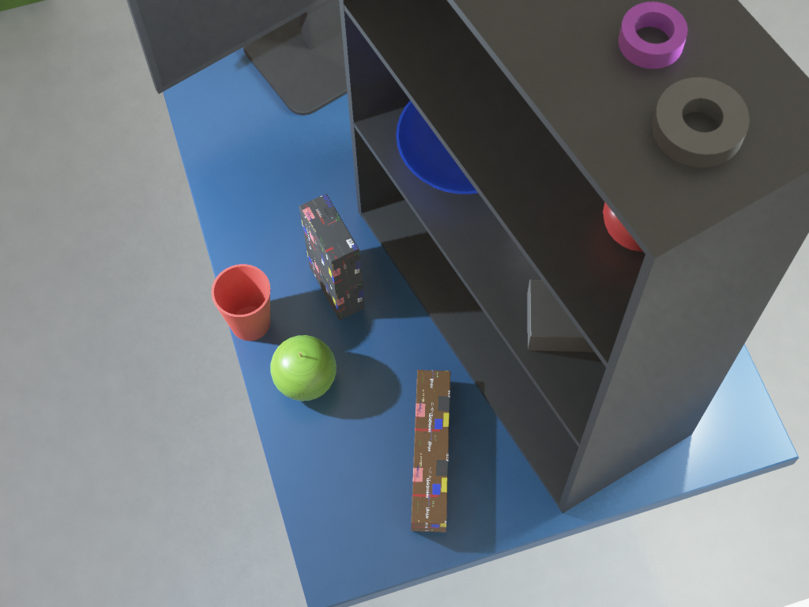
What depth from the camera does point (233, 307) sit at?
165.3 centimetres

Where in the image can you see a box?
(430,451)

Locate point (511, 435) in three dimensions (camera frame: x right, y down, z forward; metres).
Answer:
(0.136, 0.169, 1.585)

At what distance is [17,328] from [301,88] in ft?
3.818

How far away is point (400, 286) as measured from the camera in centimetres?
168.6

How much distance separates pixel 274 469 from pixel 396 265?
12.82 inches

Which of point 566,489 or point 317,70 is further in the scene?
point 317,70

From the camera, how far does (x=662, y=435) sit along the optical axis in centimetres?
148.9

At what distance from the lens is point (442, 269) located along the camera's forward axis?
1685 mm

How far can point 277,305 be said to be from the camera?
5.497 feet

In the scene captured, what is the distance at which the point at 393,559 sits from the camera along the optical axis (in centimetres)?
152.3

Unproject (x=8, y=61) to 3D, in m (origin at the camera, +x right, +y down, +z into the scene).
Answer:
(-0.953, -0.583, 2.992)

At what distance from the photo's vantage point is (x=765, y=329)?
2.661 m

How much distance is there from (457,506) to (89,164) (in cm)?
163.3

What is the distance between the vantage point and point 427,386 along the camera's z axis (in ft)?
5.192

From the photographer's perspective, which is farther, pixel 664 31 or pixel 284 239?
pixel 284 239

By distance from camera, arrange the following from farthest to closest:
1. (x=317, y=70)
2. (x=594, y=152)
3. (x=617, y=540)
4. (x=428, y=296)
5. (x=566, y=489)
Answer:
(x=617, y=540) → (x=317, y=70) → (x=428, y=296) → (x=566, y=489) → (x=594, y=152)

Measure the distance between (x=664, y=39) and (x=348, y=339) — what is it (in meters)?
0.741
